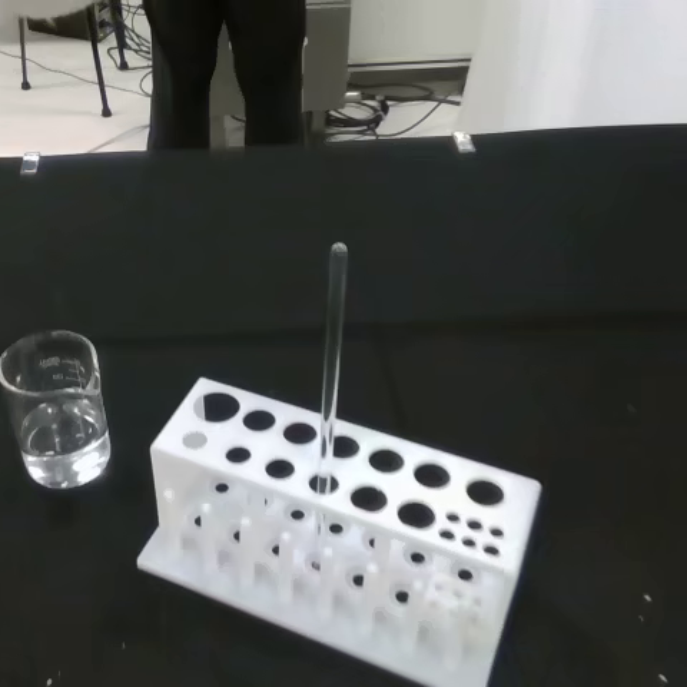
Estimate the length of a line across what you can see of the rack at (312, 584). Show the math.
True size ≈ 22.8 cm
Opposite edges: (154, 482), (513, 592)
Size in pixels = √((513 - 154)² + (592 - 482)²) = 375 px
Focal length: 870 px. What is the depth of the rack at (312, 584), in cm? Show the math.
Distance from the camera = focal length · true size / size in pixels = 870 · 22.8 / 375 = 52.9 cm
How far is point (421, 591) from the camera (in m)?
0.51
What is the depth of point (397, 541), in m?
0.50
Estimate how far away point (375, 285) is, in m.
0.82
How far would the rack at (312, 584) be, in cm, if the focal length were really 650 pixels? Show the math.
Distance from the camera = focal length · true size / size in pixels = 650 · 22.8 / 375 = 39.5 cm
